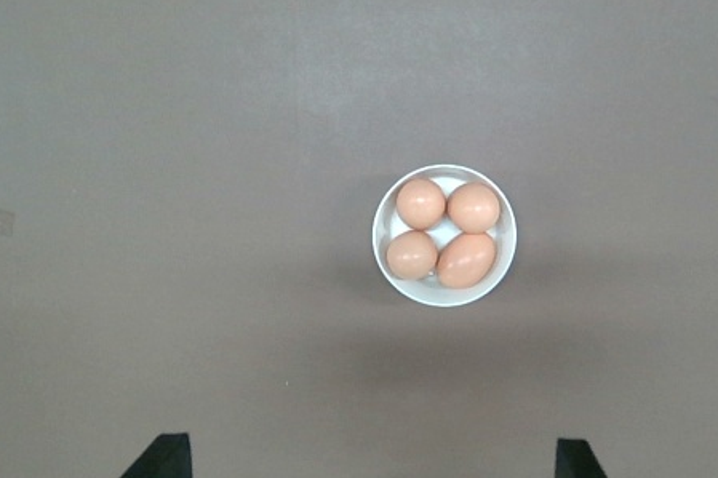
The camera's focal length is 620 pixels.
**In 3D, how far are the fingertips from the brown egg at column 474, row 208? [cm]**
35.1 centimetres

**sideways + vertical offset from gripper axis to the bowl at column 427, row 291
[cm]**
2.1 centimetres right, then 3.9 centimetres down

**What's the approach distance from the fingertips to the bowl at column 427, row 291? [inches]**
14.3 inches

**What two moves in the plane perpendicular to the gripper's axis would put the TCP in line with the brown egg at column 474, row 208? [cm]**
5.8 centimetres right, then 3.4 centimetres up

